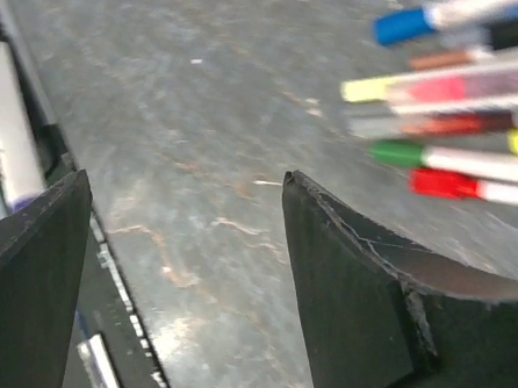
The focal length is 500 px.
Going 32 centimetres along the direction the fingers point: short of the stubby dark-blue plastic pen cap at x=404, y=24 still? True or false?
false
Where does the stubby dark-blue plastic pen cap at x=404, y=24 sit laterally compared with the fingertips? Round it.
Estimate: 12 centimetres right.
